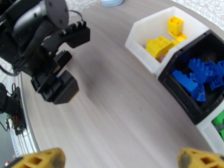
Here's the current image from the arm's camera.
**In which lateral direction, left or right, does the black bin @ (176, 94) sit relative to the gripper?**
right

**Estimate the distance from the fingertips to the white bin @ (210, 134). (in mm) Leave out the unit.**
178

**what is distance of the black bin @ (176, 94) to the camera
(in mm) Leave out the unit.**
227

